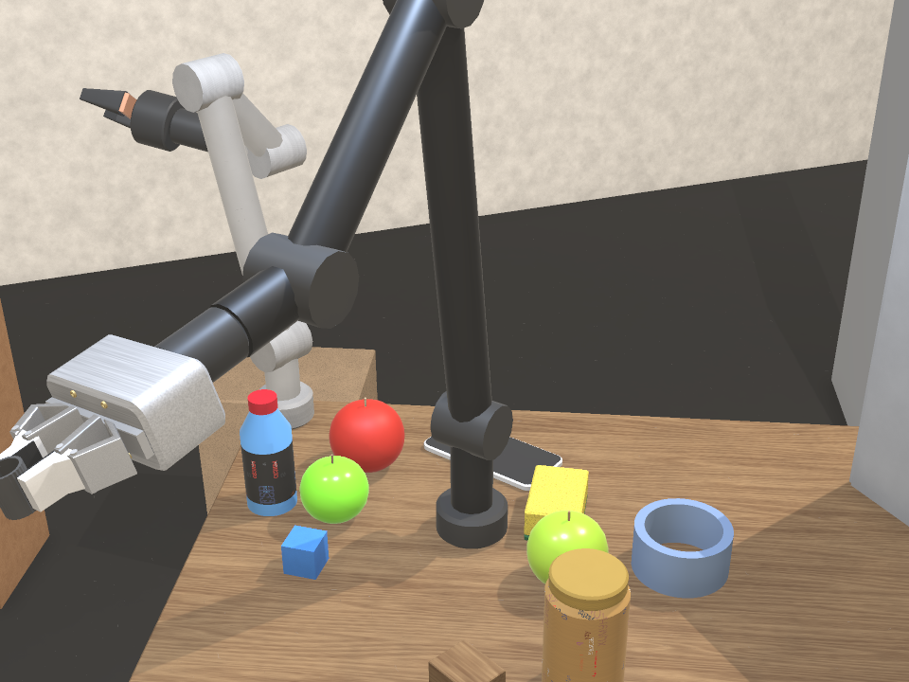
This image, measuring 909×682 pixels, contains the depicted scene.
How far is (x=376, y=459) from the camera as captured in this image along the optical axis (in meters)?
1.288

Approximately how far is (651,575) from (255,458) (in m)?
0.417

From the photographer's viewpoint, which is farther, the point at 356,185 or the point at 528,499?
the point at 528,499

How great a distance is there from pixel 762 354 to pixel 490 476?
8.178 ft

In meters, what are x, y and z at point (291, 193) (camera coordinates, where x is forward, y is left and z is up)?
(4.191, 0.578, 0.521)

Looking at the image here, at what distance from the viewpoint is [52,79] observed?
3.742 metres

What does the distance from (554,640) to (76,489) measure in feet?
1.450

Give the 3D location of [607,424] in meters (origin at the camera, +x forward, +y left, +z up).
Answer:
(1.409, -0.182, -0.100)

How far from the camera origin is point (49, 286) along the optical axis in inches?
156.26

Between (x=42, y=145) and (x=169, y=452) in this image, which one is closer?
(x=169, y=452)

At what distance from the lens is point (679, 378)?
11.152 ft

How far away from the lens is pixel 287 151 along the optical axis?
139.8 centimetres

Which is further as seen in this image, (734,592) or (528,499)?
(528,499)

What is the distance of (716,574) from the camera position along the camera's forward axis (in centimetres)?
113.1

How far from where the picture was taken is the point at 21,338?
143.35 inches

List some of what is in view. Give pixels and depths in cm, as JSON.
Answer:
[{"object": "sponge", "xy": [555, 493], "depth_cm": 122.4}, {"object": "jar", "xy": [585, 618], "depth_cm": 95.0}]

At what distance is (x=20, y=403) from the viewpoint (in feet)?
8.492

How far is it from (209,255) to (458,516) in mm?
3155
